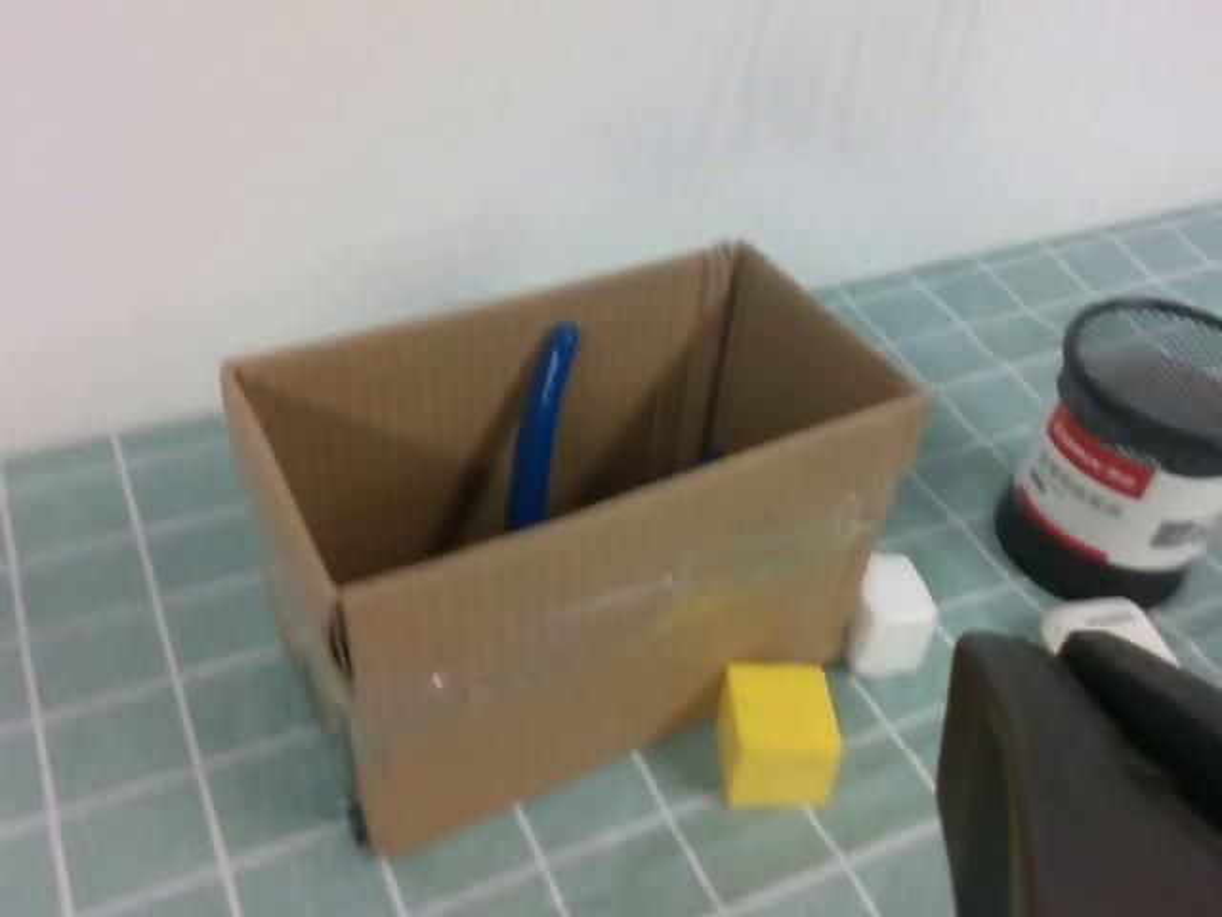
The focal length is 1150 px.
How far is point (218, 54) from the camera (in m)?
0.45
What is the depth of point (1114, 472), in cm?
45.4
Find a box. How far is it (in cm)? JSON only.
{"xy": [482, 663], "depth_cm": 34.0}
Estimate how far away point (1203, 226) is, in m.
0.75
